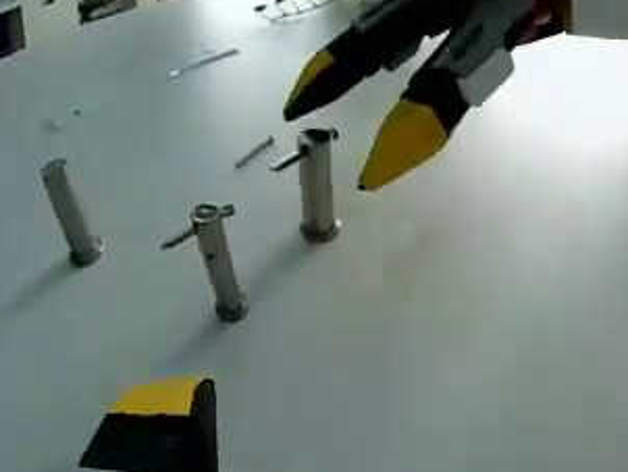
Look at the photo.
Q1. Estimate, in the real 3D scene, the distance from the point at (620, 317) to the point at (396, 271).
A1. ~0.133 meters.

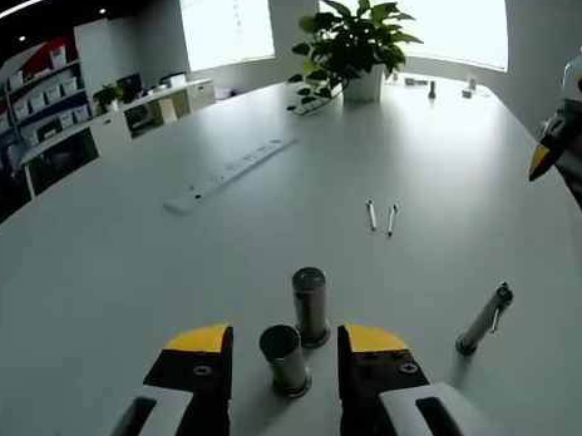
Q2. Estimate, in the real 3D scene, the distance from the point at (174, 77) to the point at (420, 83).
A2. ~3.114 meters.

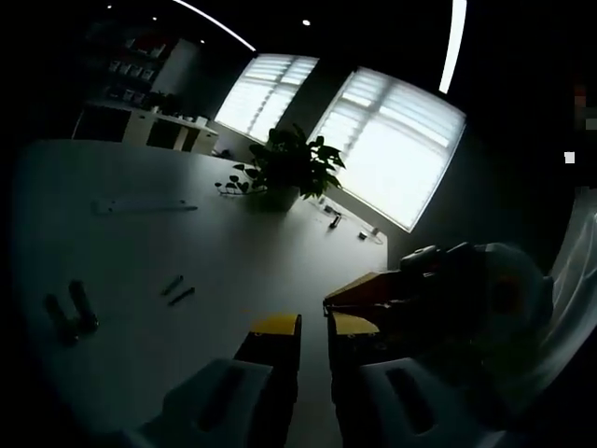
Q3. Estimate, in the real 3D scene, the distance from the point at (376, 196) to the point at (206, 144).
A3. ~2.569 meters.

